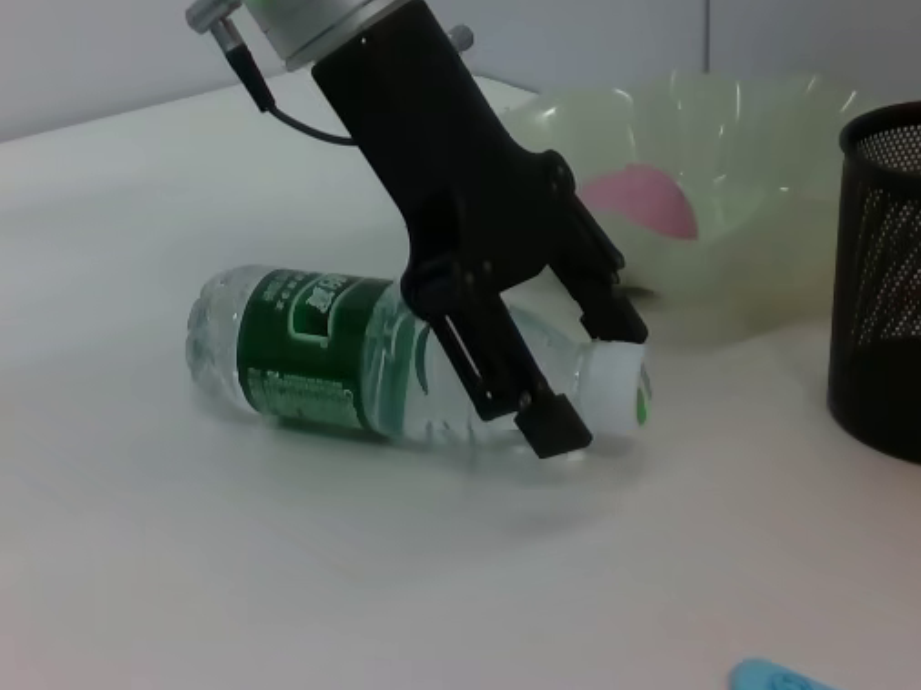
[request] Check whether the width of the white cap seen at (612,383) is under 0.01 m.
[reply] no
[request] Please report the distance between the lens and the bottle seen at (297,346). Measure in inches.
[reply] approx. 16.1 in
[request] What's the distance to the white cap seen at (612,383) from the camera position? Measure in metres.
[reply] approx. 0.380 m
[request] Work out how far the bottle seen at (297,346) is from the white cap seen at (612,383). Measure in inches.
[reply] approx. 4.5 in
